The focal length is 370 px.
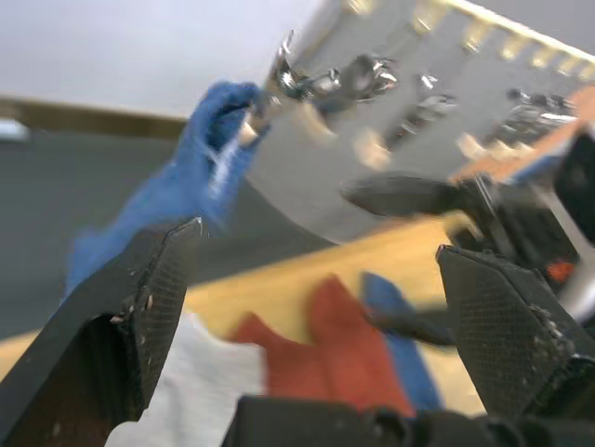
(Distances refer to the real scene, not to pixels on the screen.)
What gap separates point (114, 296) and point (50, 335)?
11 mm

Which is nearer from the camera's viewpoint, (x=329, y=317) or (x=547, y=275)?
(x=547, y=275)

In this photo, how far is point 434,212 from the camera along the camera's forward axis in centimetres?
20.5

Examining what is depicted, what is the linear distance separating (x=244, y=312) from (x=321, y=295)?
89mm

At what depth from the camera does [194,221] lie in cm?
10.1

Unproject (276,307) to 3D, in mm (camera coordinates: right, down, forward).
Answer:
(-20, 81, 348)

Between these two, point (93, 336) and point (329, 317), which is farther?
point (329, 317)

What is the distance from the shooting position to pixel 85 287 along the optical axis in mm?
65

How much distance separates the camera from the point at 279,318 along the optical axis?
1.126 ft

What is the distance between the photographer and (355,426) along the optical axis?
0.145 ft

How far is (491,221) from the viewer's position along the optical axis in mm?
172

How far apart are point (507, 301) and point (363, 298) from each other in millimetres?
337

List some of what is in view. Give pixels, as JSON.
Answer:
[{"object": "blue sock", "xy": [200, 186]}]

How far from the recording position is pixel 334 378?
33.4cm

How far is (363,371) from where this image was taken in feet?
1.143

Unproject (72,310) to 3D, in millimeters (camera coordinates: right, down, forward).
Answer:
(-38, 15, 61)

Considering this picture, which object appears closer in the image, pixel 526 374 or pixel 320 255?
pixel 526 374
